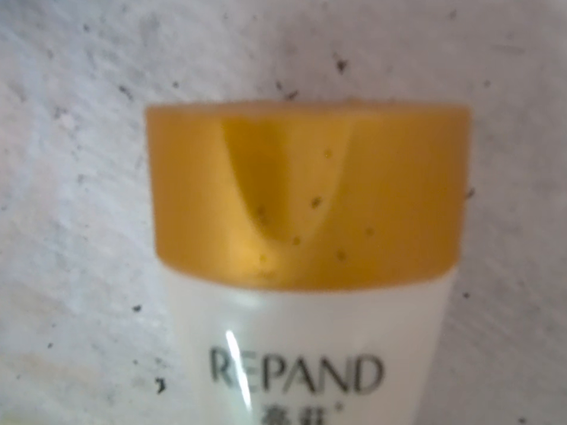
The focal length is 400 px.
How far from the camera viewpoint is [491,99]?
2.86 inches

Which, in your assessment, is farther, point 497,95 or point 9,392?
point 9,392

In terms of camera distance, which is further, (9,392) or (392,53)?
(9,392)

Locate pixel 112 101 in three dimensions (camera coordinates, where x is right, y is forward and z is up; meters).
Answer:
(-0.032, 0.080, 0.019)

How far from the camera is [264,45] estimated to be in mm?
75

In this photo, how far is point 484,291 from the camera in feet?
0.264

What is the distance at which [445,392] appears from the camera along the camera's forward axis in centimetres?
8.7

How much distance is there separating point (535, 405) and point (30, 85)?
12.4 cm

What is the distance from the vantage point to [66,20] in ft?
0.255

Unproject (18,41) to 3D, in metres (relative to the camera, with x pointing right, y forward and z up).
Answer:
(-0.048, 0.079, 0.028)

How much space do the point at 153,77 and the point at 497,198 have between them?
0.068 m

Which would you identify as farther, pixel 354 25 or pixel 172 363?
pixel 172 363

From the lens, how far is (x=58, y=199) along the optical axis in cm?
8.6

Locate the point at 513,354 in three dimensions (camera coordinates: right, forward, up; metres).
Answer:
(0.051, 0.083, -0.030)

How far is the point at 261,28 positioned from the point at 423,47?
28 millimetres

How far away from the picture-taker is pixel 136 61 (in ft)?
0.256

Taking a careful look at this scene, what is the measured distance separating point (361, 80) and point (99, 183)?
0.179 feet

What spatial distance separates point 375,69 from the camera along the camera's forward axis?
2.90 inches

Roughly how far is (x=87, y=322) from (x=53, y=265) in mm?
14

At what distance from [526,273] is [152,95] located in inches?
3.18

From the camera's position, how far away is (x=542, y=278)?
0.079 meters
